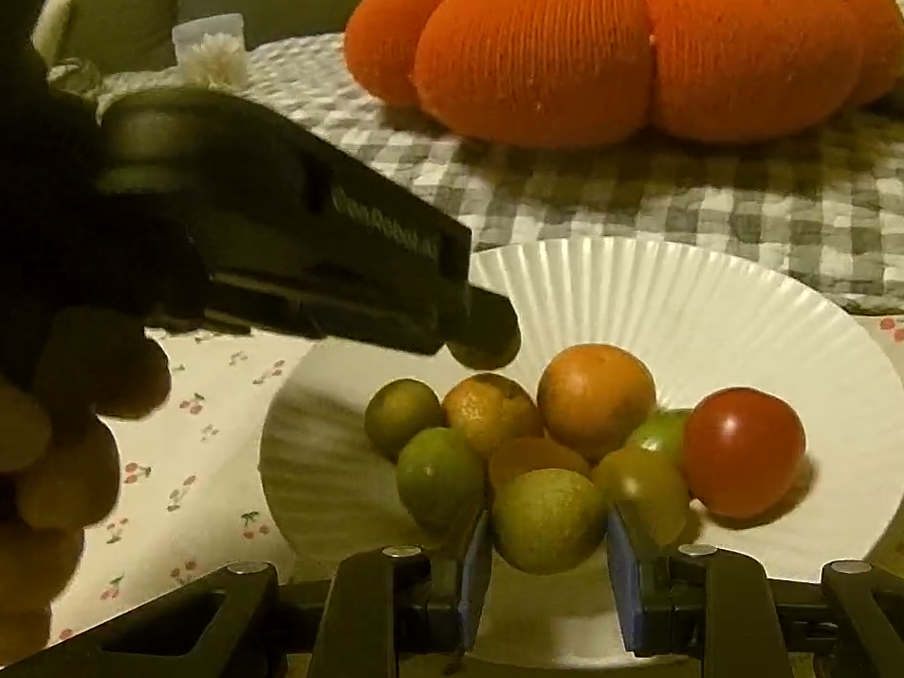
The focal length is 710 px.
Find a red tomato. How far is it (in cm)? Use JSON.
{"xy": [745, 449], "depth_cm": 19.5}
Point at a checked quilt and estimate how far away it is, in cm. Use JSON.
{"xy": [836, 207], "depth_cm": 33.6}
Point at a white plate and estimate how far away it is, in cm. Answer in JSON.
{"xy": [786, 302], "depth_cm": 27.3}
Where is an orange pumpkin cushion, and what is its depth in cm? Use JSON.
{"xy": [628, 45], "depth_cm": 31.6}
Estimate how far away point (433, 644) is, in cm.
8.9
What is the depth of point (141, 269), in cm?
11.1
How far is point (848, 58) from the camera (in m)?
0.323
